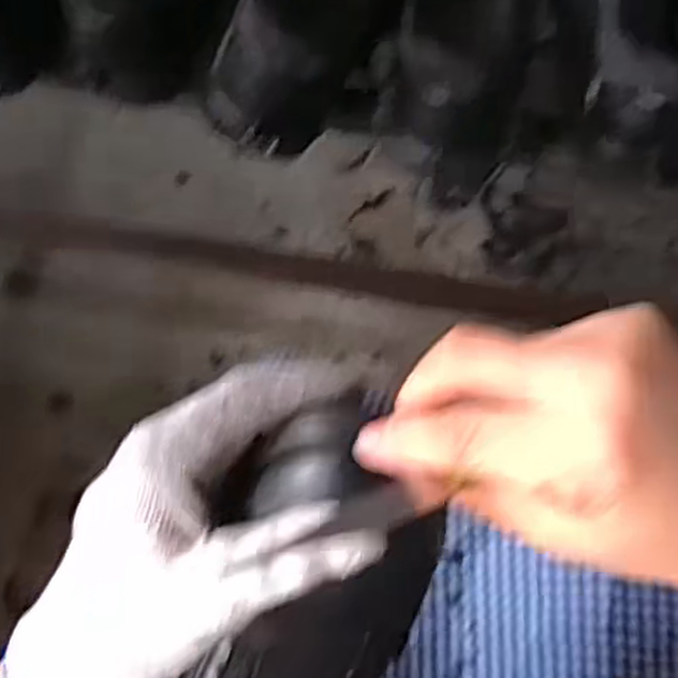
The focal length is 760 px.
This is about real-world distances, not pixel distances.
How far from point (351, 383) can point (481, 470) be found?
73 millimetres

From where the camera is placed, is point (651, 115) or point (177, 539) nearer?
point (177, 539)

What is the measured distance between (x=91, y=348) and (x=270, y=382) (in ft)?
3.06

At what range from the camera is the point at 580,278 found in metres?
1.17

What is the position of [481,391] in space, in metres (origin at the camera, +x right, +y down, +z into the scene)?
(0.042, 0.015, 0.229)

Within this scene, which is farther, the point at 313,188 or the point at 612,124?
the point at 313,188

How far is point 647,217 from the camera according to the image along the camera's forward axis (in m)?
1.25

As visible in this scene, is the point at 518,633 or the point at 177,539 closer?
the point at 177,539

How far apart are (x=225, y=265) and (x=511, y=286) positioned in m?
0.44

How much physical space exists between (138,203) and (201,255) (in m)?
0.13

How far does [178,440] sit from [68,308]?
0.95 meters

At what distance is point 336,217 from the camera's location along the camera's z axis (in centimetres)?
122.0

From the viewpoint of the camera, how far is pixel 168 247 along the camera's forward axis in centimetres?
118.5

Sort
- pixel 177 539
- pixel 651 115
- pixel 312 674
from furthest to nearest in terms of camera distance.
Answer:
1. pixel 651 115
2. pixel 312 674
3. pixel 177 539

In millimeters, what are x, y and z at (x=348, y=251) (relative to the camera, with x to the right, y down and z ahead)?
(15, -141, 1207)

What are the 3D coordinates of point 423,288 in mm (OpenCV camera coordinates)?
(132, -81, 1187)

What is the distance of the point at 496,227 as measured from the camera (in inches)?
47.51

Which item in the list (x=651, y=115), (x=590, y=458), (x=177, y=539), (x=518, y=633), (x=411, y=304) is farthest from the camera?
(x=411, y=304)

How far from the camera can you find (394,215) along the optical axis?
1.23m

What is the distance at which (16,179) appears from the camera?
44.75 inches

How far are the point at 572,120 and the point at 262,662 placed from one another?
0.40 m

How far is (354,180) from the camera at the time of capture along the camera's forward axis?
1234 mm

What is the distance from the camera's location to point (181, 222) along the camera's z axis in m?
1.19
